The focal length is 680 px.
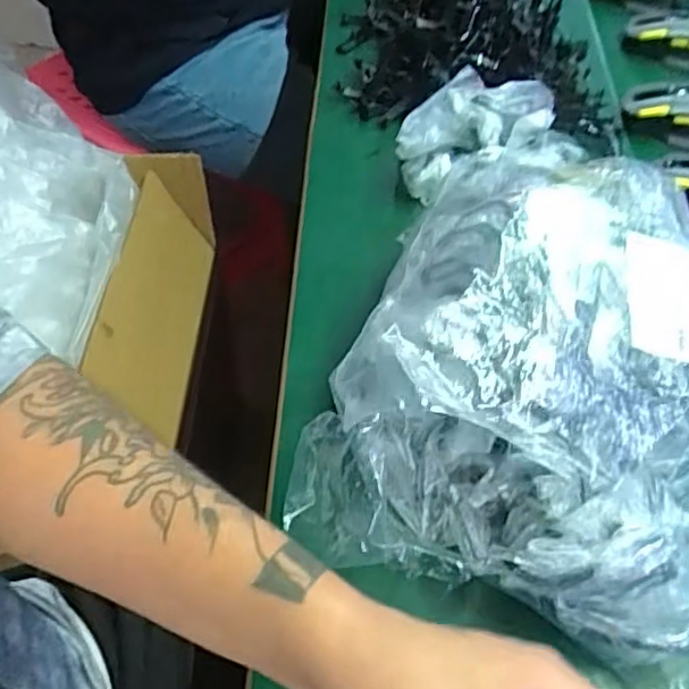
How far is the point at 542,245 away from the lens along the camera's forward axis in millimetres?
367

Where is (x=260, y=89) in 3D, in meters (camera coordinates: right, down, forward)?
(-0.106, -0.324, 0.860)

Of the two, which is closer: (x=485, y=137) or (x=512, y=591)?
(x=512, y=591)

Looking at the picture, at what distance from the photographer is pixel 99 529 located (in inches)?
12.26

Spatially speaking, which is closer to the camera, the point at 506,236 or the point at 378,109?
the point at 506,236

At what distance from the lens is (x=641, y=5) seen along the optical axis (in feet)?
2.367

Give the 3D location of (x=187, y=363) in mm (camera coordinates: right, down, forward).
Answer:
(-238, 29, 1040)

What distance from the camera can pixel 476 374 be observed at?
32.8 centimetres

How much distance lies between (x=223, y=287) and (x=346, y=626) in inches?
31.02

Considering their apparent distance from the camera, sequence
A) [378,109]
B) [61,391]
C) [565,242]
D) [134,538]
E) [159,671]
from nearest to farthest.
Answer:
[134,538], [61,391], [565,242], [159,671], [378,109]

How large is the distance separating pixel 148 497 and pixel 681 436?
27.1 cm

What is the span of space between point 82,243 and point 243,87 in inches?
11.76

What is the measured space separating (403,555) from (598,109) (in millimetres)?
449

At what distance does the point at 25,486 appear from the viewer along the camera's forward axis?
0.315 meters

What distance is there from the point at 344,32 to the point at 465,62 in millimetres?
159

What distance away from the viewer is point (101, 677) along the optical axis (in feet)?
1.490

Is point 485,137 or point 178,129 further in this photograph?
point 178,129

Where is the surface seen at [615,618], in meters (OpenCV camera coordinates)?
(0.139, 0.141, 0.352)

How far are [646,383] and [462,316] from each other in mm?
104

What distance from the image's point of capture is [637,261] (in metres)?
0.372

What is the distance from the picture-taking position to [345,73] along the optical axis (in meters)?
0.671

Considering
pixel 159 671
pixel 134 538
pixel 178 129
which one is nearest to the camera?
pixel 134 538

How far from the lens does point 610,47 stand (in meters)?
0.716
